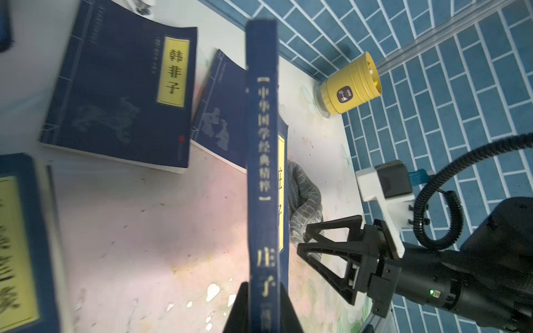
approx. length of the yellow title label located at <173, 77>:
3 inches
camera-nearest of the yellow title label located at <173, 77> and the book located at <119, 115>:
The book
